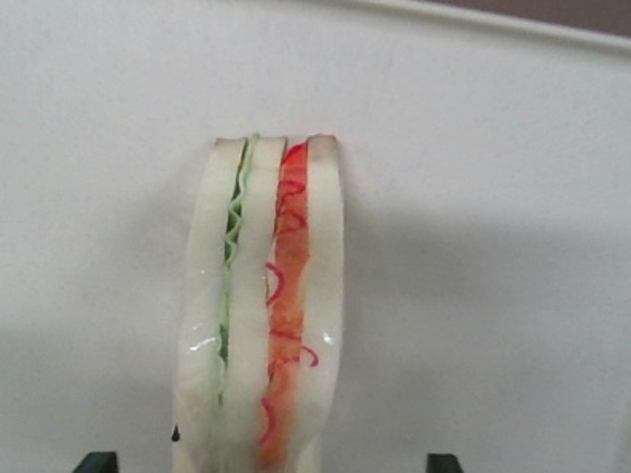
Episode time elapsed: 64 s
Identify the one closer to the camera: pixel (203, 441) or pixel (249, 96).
Going with pixel (203, 441).
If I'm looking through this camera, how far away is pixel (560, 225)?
Roughly 24.5 centimeters from the viewpoint.
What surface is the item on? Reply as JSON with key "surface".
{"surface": "plain white surface"}
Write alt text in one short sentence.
A wrapped sandwich with green and orange-red fillings on a plain white surface.
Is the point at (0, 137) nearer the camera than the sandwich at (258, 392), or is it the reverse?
Should be the sandwich.
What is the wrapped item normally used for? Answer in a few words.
Eating
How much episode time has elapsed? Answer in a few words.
64 seconds
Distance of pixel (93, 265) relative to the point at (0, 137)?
Estimated: 5.7 centimeters.
